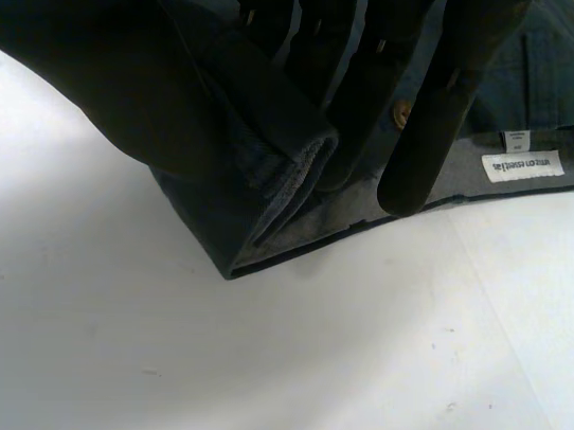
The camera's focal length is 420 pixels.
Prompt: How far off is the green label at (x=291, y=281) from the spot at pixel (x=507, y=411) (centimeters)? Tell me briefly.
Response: The camera can't see the green label from here.

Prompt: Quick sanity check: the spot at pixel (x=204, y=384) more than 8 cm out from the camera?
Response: yes

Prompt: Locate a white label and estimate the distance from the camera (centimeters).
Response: (x=522, y=165), 25.6 cm

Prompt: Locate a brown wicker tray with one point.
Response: This image doesn't seem to have a brown wicker tray in it.

